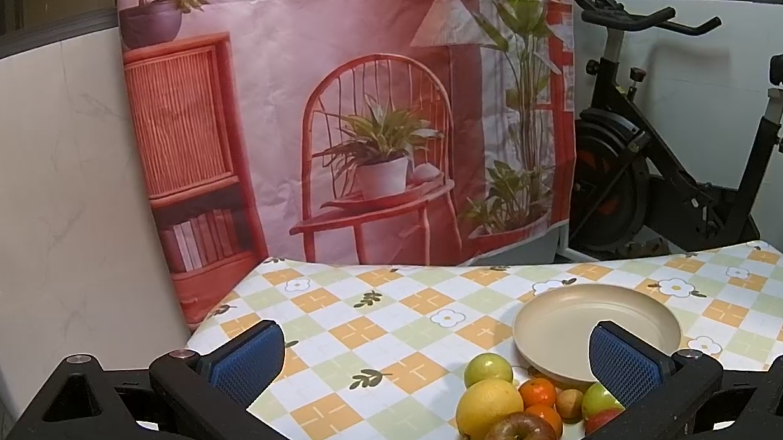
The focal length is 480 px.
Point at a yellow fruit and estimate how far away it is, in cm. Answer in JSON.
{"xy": [492, 399], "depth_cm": 37.5}
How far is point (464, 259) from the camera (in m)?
1.339
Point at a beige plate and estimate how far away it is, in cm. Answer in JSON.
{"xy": [552, 327], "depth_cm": 53.7}
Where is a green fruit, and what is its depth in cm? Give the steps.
Location: (488, 365)
Edges: (464, 372), (510, 365)
Size in the image = √((510 - 464)² + (372 - 365)²) = 47 px
Real size ≈ 4.4 cm
Depth = focal length × real size / size in the image = 480 × 4.4 / 47 = 44.9 cm
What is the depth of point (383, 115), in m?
1.064
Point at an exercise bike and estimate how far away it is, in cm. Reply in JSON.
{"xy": [633, 184], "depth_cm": 145.3}
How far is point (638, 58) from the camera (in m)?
1.606
